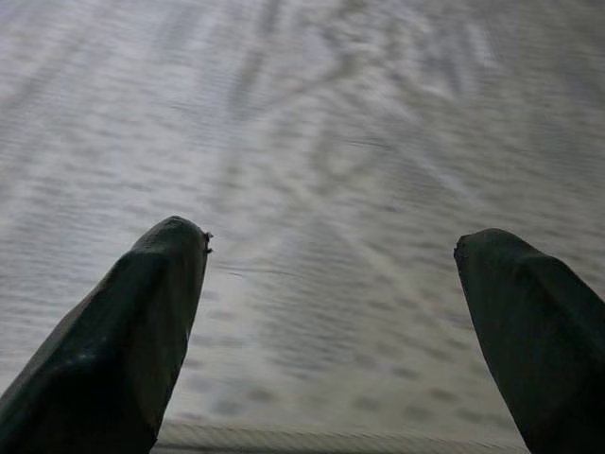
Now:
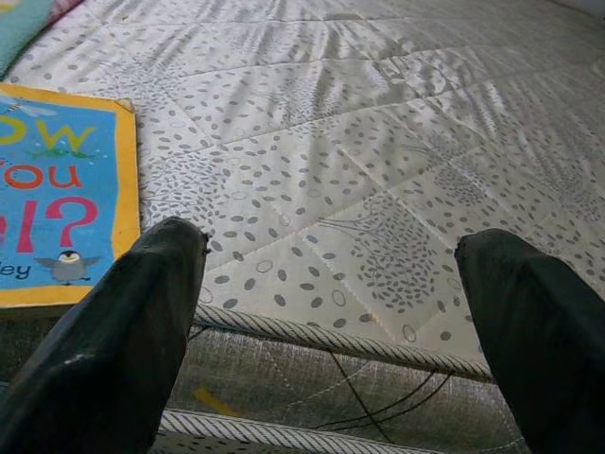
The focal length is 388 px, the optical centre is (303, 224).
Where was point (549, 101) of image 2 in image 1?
[558, 33]
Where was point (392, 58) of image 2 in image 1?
[351, 16]
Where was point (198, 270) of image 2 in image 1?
on the gripper
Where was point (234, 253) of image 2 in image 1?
hidden
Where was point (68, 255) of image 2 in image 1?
out of view
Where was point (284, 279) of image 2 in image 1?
hidden
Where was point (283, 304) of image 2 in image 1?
hidden
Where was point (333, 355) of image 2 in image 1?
out of view
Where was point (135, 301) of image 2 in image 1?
on the gripper
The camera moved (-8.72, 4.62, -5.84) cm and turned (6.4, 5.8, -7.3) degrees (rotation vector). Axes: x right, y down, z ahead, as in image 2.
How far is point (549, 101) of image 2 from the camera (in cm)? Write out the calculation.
Match in image 1: (558, 33)
Lens distortion: small
With the camera's turn undone = (558, 33) rotated by (-6.4, -5.8, 7.3) degrees = (513, 121)
Parallax in x = 513 - 549 = -36 px
Pixels from centre = 513 - 303 = 210 px
Depth = (focal length * move right - pixels from centre * move ahead) / parallax = (388 * (-8.72) - 210 * (-5.84)) / (-36) = (-3383.36 - (-1226.4)) / (-36) = -2156.96 / (-36) = 59.9 cm
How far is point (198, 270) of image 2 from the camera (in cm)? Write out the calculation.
Match in image 1: it moves with the camera, so can't triangulate
Estimated depth ~ 9.6 cm
